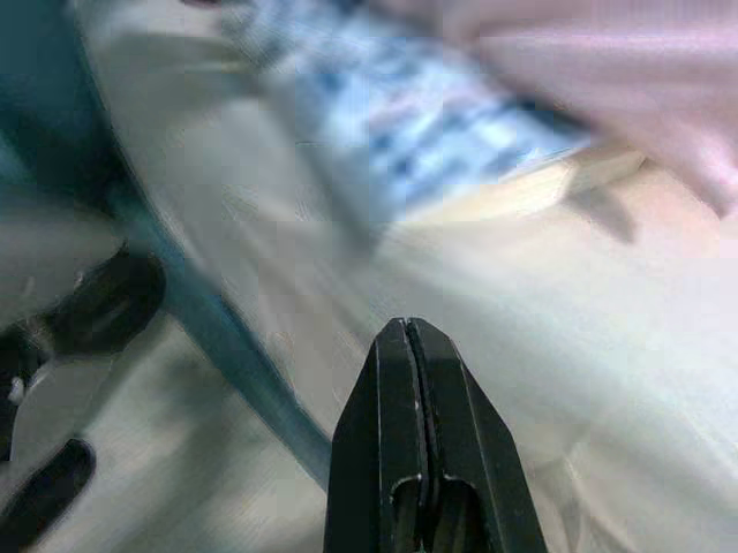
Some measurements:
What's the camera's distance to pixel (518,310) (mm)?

about 163 mm

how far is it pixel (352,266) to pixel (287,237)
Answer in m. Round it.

about 0.05 m

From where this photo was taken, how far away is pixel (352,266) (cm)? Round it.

about 20 cm

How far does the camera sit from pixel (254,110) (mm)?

about 228 mm

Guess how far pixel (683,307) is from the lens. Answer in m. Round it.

about 0.16 m

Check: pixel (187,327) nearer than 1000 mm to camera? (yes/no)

yes

